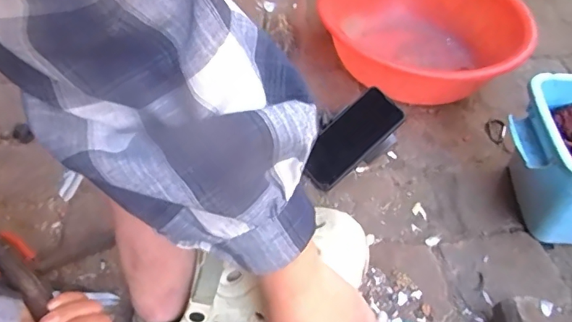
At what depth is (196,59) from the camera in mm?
299

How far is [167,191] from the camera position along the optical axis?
329 millimetres

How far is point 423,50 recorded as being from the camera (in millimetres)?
905

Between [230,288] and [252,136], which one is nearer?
[252,136]

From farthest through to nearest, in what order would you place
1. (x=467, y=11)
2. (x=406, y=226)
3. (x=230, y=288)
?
(x=467, y=11) → (x=406, y=226) → (x=230, y=288)

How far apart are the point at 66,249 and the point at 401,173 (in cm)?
46.6

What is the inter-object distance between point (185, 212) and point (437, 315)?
1.198ft

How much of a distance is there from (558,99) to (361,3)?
1.236ft

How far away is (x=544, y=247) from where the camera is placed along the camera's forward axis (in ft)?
2.16

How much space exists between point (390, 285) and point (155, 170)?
38.5 cm

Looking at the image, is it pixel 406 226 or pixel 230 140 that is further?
pixel 406 226

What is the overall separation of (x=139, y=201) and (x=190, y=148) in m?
0.07

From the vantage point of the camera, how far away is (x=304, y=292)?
39.4cm

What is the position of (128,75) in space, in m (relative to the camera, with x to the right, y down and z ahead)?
(-0.103, -0.057, 0.320)

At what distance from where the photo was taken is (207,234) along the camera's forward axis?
36.9 cm

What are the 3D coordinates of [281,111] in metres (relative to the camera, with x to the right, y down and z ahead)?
(-0.003, -0.035, 0.335)

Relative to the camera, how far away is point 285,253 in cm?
37.4

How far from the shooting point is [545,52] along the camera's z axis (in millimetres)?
939

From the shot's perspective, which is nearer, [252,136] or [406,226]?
[252,136]

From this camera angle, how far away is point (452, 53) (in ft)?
2.94

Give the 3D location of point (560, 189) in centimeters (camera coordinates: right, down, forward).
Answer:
(33.5, 3.3, 60.0)

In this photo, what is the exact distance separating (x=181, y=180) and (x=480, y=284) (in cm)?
44.3

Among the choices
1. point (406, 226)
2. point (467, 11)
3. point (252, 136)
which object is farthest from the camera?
point (467, 11)
